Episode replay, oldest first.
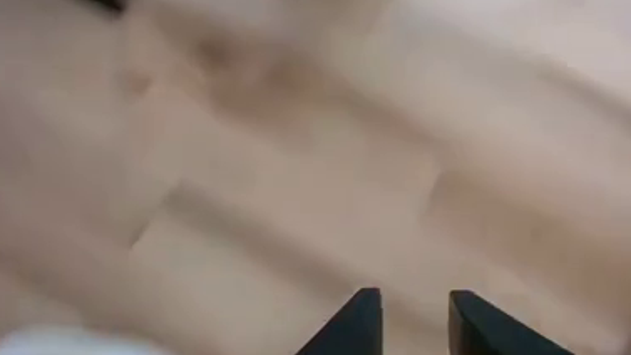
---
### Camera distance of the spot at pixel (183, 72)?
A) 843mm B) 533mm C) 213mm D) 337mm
D) 337mm

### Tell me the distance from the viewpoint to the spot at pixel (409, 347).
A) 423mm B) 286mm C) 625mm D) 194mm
B) 286mm

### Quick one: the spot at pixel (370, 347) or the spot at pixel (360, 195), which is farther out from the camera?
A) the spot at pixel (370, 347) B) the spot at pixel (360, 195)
B) the spot at pixel (360, 195)

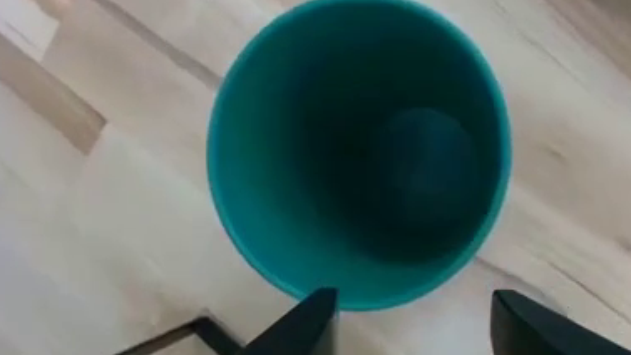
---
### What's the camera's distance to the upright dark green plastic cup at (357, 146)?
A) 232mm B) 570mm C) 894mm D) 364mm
A) 232mm

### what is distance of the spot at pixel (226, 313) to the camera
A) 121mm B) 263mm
B) 263mm

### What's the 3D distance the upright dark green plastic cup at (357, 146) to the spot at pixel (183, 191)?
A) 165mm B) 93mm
B) 93mm

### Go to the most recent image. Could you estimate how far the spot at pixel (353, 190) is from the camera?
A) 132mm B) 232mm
B) 232mm

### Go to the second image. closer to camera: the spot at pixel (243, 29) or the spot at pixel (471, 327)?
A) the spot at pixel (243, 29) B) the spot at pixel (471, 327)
B) the spot at pixel (471, 327)

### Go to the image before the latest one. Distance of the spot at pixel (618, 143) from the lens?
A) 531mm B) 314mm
B) 314mm

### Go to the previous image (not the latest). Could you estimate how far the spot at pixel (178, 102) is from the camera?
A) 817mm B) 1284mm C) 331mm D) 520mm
C) 331mm

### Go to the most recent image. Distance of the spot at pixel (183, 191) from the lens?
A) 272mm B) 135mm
A) 272mm

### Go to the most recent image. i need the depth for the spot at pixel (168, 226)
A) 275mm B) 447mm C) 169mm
A) 275mm

